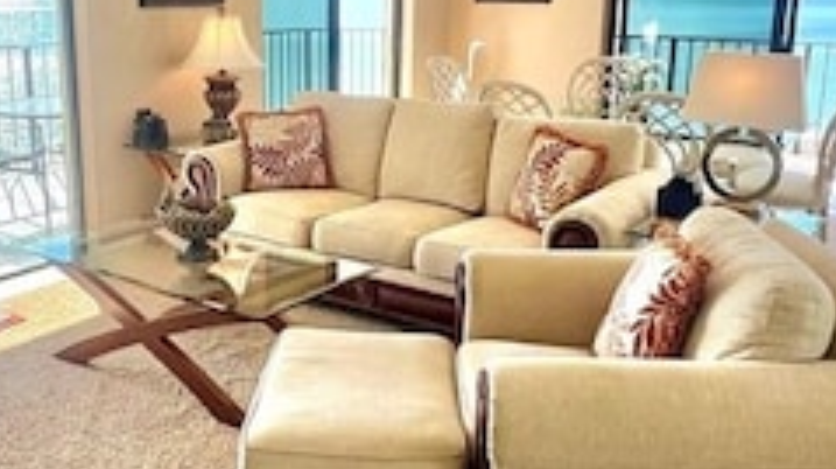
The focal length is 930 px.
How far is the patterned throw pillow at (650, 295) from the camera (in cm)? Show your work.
Edge pixels: (674, 231), (626, 359)
Real span ≈ 34.3 cm
Span in the image = sqrt((674 - 626)^2 + (359 - 231)^2) = 137 px
Distance from the camera = focal length * real span / span in the image = 930 * 34.3 / 137 = 232.8 cm
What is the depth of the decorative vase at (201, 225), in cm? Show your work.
Edge pixels: (157, 213), (236, 213)
Real span ≈ 29.0 cm
Span in the image = 236 - 157 = 79 px
Distance from the camera = focal length * real span / span in the image = 930 * 29.0 / 79 = 341.4 cm
